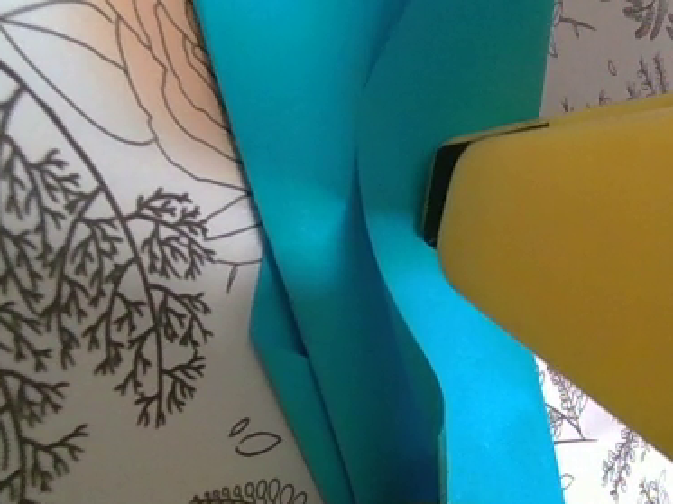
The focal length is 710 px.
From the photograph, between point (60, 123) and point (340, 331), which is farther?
point (340, 331)

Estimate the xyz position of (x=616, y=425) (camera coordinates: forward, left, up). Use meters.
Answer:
(0.150, -0.063, -0.039)

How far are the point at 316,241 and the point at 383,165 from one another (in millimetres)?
14

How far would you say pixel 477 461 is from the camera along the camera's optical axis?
0.347ft

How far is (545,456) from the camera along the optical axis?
11.6cm

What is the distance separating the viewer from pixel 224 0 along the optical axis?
0.076 meters

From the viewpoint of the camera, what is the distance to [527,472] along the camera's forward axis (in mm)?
114

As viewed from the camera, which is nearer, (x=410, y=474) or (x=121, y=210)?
(x=121, y=210)

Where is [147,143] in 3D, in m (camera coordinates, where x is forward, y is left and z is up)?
(0.072, 0.018, 0.010)

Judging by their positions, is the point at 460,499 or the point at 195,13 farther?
the point at 460,499

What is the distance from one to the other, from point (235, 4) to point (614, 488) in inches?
5.09

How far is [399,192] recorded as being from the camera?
9.2 centimetres

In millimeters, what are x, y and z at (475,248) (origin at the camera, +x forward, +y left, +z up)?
(69, -14, 0)

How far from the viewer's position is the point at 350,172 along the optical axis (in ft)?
0.284

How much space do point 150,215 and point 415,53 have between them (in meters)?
0.042

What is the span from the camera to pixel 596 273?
5.9 centimetres

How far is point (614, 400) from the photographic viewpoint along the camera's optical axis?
0.057 meters

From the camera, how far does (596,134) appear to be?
0.059 meters

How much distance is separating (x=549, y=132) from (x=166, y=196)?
0.038 m
